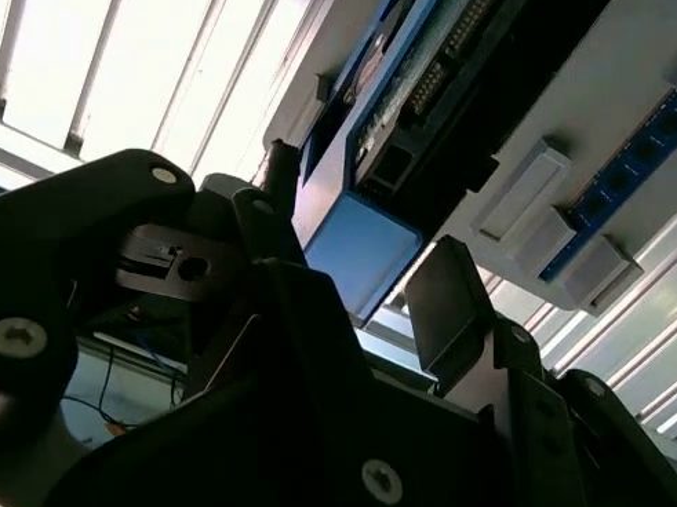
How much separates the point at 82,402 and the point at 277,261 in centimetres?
143.4

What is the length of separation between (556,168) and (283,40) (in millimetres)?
142

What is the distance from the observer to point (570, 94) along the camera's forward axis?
0.838 feet

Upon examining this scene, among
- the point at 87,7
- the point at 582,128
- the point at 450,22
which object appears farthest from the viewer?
the point at 582,128

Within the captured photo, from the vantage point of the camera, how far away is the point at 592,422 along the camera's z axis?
0.111m

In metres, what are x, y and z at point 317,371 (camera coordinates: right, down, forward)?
(-0.003, 0.016, 0.076)

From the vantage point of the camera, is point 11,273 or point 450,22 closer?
point 11,273

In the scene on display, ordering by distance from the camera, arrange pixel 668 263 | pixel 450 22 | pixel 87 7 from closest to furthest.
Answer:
pixel 450 22 < pixel 87 7 < pixel 668 263

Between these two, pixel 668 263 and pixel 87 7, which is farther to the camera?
pixel 668 263

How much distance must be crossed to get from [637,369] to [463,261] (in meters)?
0.269

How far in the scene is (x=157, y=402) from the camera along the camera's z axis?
1.321m

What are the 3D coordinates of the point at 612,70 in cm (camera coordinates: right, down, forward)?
(12.5, -8.3, 25.1)

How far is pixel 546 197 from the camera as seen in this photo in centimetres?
27.3

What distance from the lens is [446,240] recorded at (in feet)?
0.517

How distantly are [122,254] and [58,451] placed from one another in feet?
0.133

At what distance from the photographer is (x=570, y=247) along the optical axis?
0.271m

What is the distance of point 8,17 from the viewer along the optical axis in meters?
0.243

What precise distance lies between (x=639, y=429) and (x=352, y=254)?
0.069 m

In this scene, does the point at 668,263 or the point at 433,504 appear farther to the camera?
the point at 668,263

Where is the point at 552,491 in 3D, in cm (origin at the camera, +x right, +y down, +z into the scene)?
(3.0, 3.4, 7.8)

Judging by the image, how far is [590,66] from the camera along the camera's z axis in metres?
0.250

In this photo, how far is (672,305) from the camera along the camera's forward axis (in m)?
0.326

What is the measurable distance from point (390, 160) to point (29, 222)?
2.78 inches
